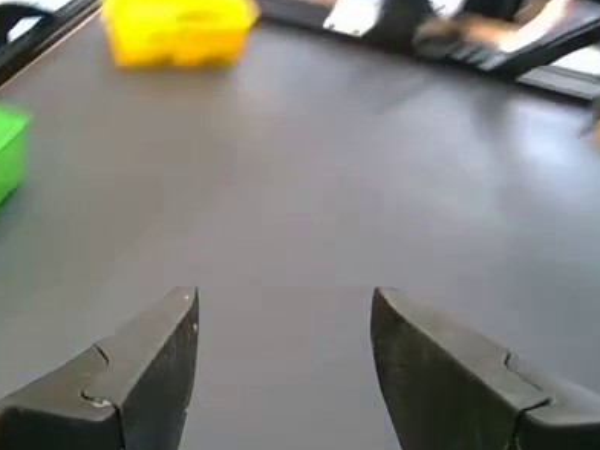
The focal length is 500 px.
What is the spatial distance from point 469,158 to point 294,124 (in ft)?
0.582

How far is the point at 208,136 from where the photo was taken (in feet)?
1.527

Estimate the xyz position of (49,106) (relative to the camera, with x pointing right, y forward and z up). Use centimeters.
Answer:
(-24.3, 45.6, 11.6)

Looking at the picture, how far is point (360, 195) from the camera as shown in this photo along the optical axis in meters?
0.449

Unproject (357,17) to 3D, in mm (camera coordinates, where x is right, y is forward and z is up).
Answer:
(71, 641, 264)

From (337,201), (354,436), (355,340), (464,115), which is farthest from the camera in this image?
(464,115)

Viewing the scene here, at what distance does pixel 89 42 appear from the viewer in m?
0.544

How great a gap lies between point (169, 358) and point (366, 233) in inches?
13.71

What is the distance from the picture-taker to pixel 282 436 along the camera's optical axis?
28.9 cm

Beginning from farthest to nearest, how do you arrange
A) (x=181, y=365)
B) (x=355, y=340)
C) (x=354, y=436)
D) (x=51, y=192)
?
(x=51, y=192) > (x=355, y=340) > (x=354, y=436) > (x=181, y=365)

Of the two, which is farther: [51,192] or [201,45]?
[201,45]

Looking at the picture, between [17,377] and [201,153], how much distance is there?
0.243 m

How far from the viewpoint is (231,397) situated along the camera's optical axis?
0.299 meters

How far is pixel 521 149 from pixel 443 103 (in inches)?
3.86

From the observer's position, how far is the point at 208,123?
480 millimetres

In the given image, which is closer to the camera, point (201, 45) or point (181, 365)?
point (181, 365)

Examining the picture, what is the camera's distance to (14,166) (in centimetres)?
35.9

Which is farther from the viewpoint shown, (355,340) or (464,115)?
(464,115)

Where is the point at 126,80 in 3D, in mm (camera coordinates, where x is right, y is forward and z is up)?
(-184, 505, 153)

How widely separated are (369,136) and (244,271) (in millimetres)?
220

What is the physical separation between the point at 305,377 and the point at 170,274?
119 mm

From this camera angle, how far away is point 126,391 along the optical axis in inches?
2.33

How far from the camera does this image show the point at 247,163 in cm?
45.0
